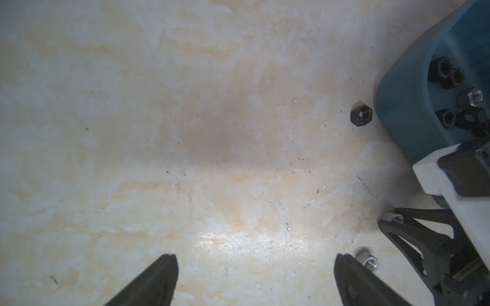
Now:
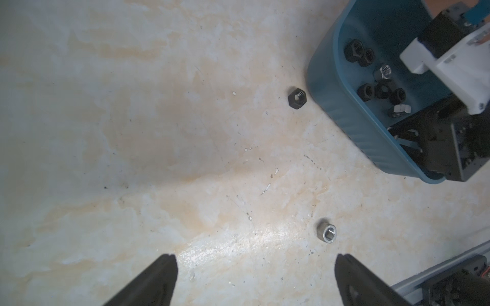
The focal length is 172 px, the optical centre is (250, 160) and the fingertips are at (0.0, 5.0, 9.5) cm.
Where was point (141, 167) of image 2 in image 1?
[199, 159]
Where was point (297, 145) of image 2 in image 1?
[351, 164]
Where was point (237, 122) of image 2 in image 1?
[293, 130]
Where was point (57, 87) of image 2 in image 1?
[144, 77]
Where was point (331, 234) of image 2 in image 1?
[371, 266]
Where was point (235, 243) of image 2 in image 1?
[270, 249]
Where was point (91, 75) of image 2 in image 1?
[172, 69]
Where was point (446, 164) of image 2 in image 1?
out of view
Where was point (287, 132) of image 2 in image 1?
[343, 149]
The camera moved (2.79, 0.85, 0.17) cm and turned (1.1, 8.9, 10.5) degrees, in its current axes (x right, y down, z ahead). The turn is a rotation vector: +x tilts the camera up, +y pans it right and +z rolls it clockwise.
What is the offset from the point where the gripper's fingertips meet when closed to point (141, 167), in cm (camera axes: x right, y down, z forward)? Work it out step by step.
Match in image 1: (199, 159)
Lens distortion: small
Without the rotation = (199, 159) rotated by (-1.1, -8.9, -10.5) degrees = (169, 175)
Parallax in x = 169 - 141 = 28 px
Pixels from centre = 169 - 250 = -81 px
Depth = (focal length * move right - pixels from centre * move ahead) / parallax = (172 * 2.79 - (-81) * 0.17) / 28 = (479.88 - (-13.77)) / 28 = 493.65 / 28 = 17.6 cm
Right of the camera = (x - centre x) * depth / focal length = (141 - 250) * 17.6 / 172 = -11.2 cm
Down from the camera = (y - centre y) * depth / focal length = (167 - 160) * 17.6 / 172 = 0.7 cm
From the fingertips = (right, down, depth) - fingertips = (-11.2, 0.7, 17.6) - (0.0, 5.0, 9.5) = (-11.2, -4.3, 8.1) cm
Would closing now pinch that exact spot? no
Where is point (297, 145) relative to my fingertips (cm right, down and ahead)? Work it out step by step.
Match in image 1: (351, 164)
Lens distortion: small
Without the rotation = (351, 164) rotated by (-1.1, -8.9, -10.5) degrees = (317, 152)
Parallax in x = 317 - 297 = 20 px
Pixels from centre = 317 - 250 = 67 px
Depth = (focal length * move right - pixels from centre * move ahead) / parallax = (172 * 2.79 - 67 * 0.17) / 20 = (479.88 - 11.39) / 20 = 468.49 / 20 = 23.4 cm
Right of the camera = (x - centre x) * depth / focal length = (297 - 250) * 23.4 / 172 = 6.4 cm
Down from the camera = (y - centre y) * depth / focal length = (145 - 160) * 23.4 / 172 = -2.0 cm
From the fingertips = (right, down, depth) - fingertips = (6.4, -2.0, 23.4) - (0.0, 5.0, 9.5) = (6.4, -7.0, 13.9) cm
Would closing now pinch that exact spot? no
